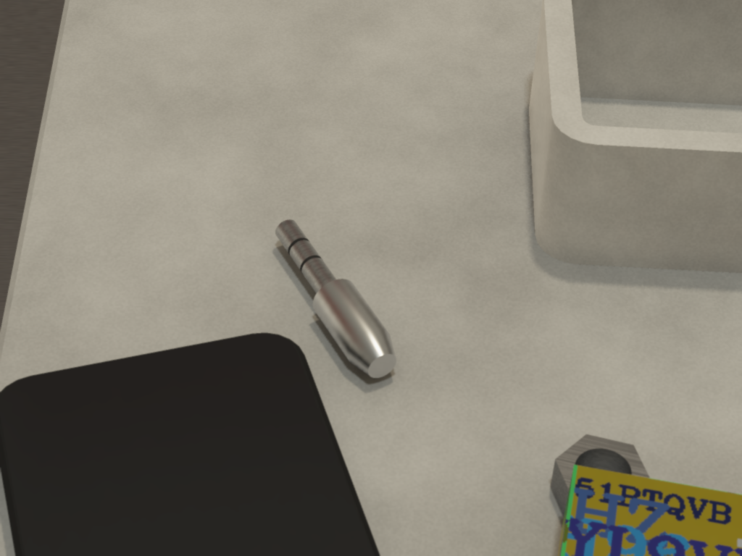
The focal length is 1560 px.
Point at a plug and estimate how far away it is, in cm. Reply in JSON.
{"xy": [340, 307], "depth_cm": 39.0}
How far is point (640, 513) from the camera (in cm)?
32.8
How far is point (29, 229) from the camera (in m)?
0.424
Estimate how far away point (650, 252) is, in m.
0.417
